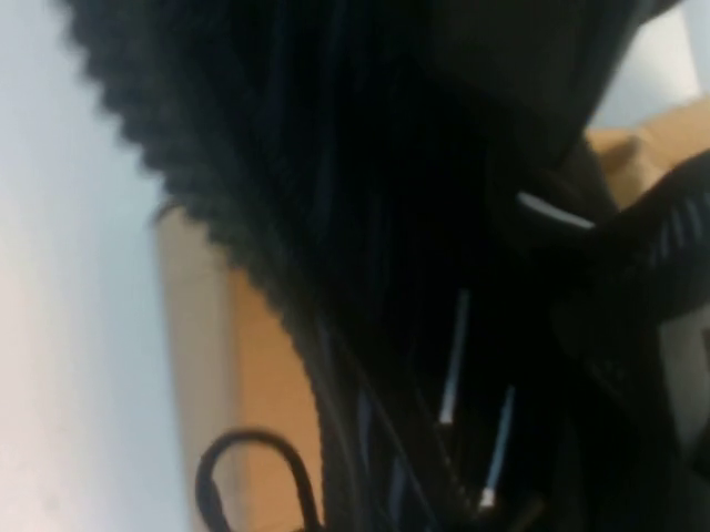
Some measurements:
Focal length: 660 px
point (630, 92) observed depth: 50 centimetres
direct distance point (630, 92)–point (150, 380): 40 centimetres
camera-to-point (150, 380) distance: 33 centimetres
